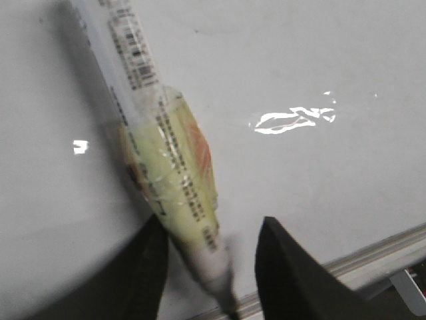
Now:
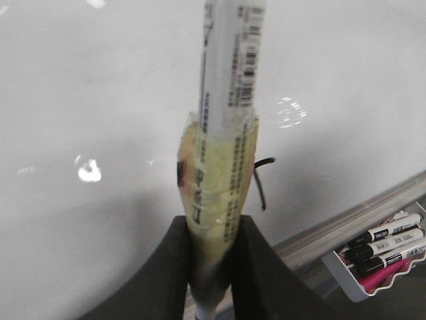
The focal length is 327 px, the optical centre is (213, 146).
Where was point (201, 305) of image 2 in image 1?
moved
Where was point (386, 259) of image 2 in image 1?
out of view
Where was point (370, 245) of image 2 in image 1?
out of view
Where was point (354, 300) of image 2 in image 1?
[416, 314]
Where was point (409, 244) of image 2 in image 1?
out of view
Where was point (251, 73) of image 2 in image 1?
moved
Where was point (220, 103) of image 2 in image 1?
moved
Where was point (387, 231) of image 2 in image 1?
out of view
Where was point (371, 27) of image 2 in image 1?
out of view
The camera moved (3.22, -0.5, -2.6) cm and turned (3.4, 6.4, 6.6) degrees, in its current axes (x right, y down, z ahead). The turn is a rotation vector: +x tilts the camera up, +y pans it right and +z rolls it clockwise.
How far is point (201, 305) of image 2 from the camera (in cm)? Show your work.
In image 1: it moved, so can't triangulate
Estimated depth ≈ 10.0 cm
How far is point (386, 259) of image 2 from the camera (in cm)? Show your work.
In image 1: out of view, so can't triangulate
Estimated depth ≈ 40.7 cm
